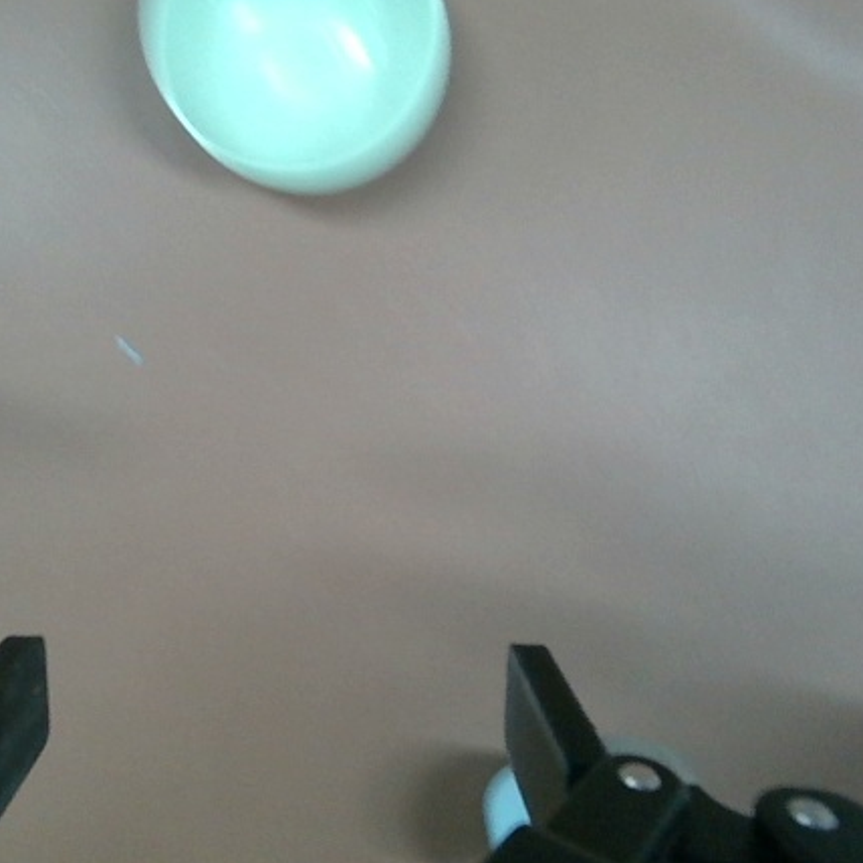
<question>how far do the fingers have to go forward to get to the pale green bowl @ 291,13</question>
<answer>About 9.8 inches.</answer>
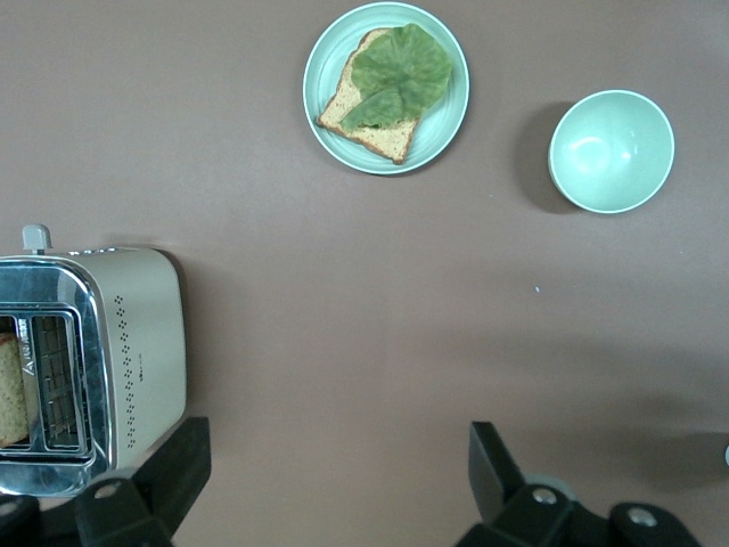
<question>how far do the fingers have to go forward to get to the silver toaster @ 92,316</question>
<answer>About 10.4 inches.</answer>
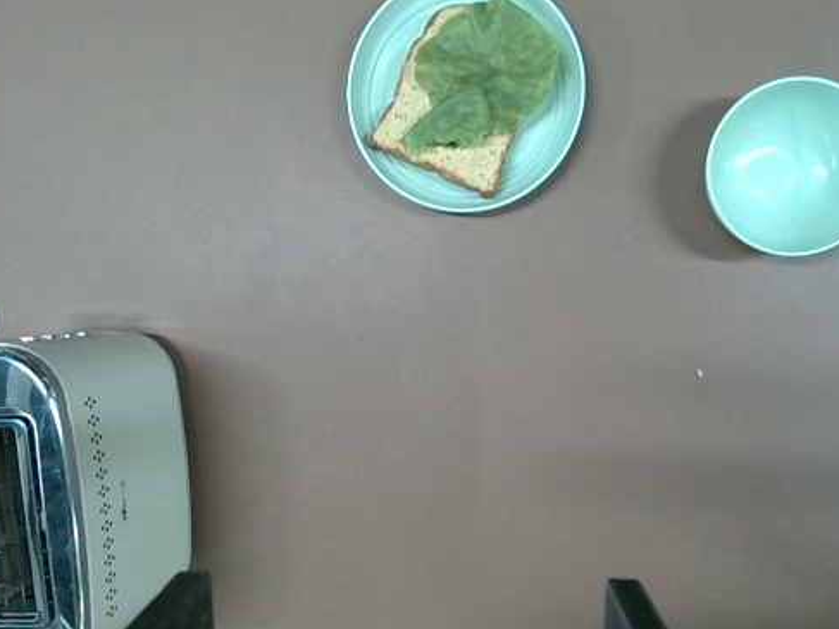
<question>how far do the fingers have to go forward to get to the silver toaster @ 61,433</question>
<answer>About 11.5 inches.</answer>
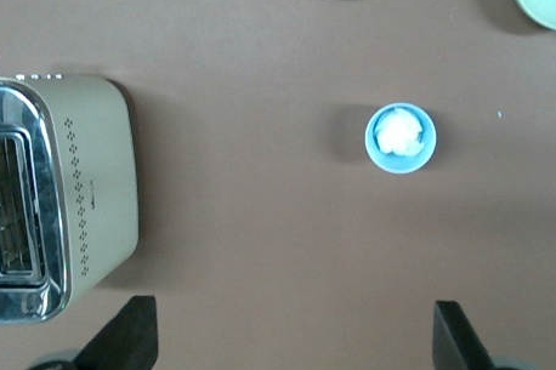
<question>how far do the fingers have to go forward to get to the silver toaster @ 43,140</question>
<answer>About 11.3 inches.</answer>
